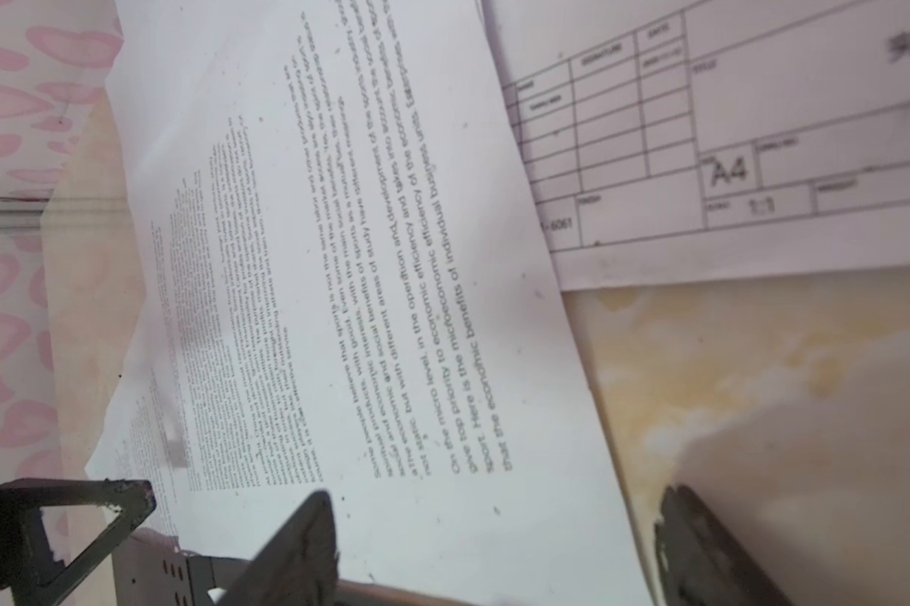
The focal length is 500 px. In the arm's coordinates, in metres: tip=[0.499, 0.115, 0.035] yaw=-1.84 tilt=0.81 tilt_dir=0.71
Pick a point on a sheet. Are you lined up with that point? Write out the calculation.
Sheet: pixel (849, 20)
Going straight down, the gripper lands at: (564, 467)
Offset right in the image ≈ 0.051 m
Offset up in the image ≈ 0.082 m
Image right, in the arm's axes = (cos(yaw), sin(yaw)) = (cos(-1.84), sin(-1.84)) = (-0.266, -0.964)
Image up, in the arm's axes = (-sin(yaw), cos(yaw)) = (0.964, -0.266)
Move = offset right · image right + offset up · image up = 0.051 · (-0.266, -0.964) + 0.082 · (0.964, -0.266) = (0.065, -0.071) m
Goal = tip + move = (0.499, 0.115) + (0.065, -0.071) = (0.564, 0.044) m
Length of the move = √(0.065² + (-0.071)²) = 0.096 m
Lined up (within 0.02 m)? 0.096 ≥ 0.02, so no
